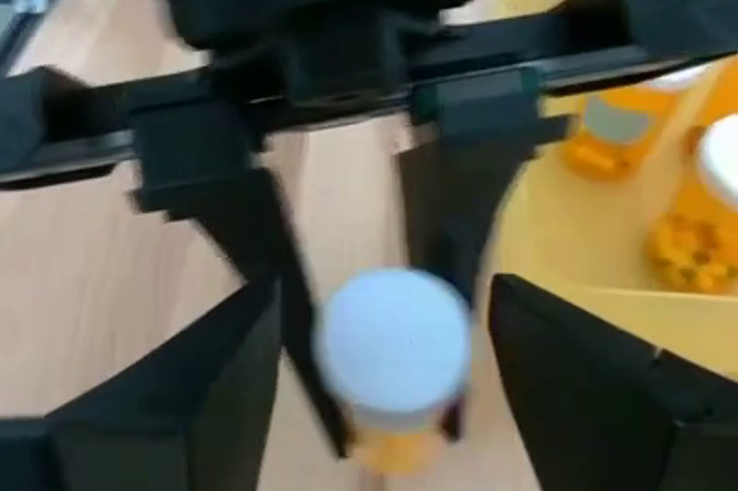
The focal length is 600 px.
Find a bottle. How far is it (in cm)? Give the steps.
Location: (394, 319)
Edge pixels: (322, 371), (466, 371)
Size in pixels = 466 - 322 = 144 px
Real size ≈ 2.4 cm
Depth = focal length × real size / size in pixels = 600 × 2.4 / 144 = 10.0 cm
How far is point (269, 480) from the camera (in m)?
0.211
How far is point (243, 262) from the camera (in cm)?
13.4
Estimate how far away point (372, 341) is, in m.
0.103
